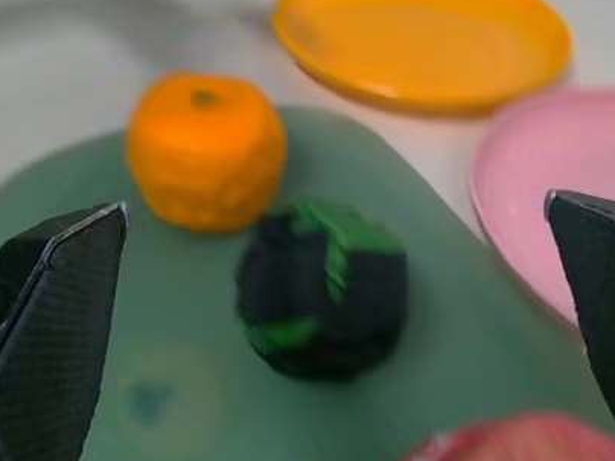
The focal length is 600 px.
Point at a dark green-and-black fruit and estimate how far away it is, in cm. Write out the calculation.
Location: (323, 279)
Endpoints: (321, 201), (321, 379)
Size in pixels = 379 - 201 = 178 px
Actual size ≈ 6.3 cm
Distance = focal length · actual size / size in pixels = 600 · 6.3 / 178 = 21.2 cm
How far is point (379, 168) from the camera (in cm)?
32.1
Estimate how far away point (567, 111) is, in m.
0.35
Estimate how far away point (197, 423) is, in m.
0.21
